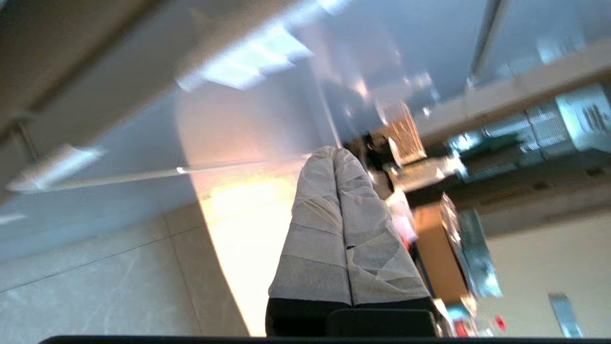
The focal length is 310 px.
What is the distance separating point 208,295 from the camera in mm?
1347

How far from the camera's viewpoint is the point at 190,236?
4.520ft

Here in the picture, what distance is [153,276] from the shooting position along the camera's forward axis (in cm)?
117.9

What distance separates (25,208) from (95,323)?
2.670 feet

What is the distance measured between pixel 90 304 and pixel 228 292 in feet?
1.873

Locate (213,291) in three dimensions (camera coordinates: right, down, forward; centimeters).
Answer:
(-38.2, 51.2, 137.4)

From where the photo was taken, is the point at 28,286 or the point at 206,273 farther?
the point at 206,273

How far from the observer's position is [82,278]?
0.991 metres

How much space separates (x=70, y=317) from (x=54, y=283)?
0.112 metres

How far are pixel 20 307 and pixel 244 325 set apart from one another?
33.14 inches

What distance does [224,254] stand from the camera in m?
1.488

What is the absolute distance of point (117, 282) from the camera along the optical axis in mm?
1068

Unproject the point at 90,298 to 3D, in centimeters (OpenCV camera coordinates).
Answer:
(-65.7, 38.9, 98.9)

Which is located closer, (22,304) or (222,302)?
(22,304)

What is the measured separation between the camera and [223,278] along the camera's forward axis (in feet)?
4.735

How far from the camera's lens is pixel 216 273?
4.668 feet

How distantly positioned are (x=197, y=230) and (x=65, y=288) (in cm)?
53.5

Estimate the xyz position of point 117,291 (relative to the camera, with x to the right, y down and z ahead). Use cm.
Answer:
(-61.5, 39.4, 105.8)

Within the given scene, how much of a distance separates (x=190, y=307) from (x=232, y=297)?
235mm

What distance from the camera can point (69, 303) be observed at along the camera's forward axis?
938 millimetres

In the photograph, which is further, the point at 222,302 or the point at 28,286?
the point at 222,302
